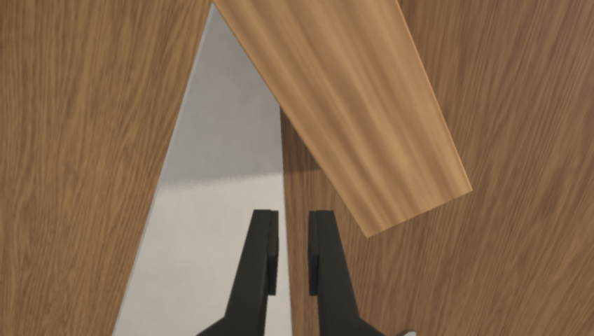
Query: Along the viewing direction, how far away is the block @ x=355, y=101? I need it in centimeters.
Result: It's 11.3 centimeters away.
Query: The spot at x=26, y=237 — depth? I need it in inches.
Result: Its depth is about 52.5 inches.
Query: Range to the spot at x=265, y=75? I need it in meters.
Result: Approximately 0.107 meters.
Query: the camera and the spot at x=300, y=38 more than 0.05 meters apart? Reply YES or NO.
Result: YES
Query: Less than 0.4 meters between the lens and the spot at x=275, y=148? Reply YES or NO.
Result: YES
